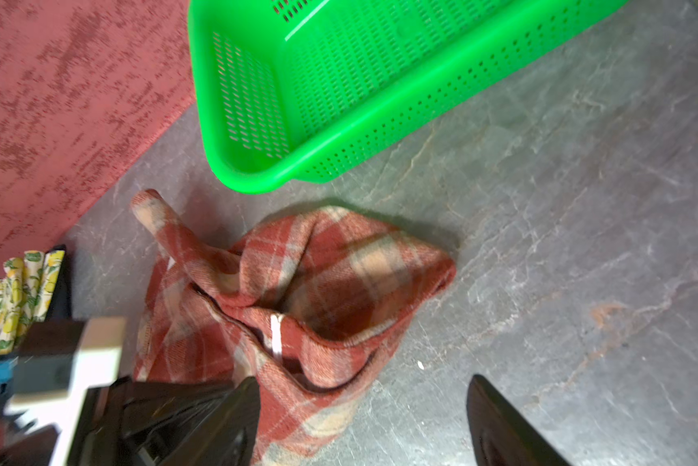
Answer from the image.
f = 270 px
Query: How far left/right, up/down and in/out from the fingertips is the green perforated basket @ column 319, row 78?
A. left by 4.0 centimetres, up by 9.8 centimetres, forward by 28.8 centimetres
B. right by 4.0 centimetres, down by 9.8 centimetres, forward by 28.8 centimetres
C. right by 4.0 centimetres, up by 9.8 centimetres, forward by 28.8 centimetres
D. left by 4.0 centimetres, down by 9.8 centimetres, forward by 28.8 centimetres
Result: A.
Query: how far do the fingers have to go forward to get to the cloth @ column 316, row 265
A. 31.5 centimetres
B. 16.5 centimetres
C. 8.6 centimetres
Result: B.
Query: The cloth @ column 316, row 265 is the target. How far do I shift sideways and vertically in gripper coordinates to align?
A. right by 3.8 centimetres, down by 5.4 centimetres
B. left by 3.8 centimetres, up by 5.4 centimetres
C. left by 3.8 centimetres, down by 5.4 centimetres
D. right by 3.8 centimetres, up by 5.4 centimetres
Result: C.
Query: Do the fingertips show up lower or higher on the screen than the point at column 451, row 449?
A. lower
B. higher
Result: B.
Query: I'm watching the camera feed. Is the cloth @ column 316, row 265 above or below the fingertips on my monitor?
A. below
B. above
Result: B.
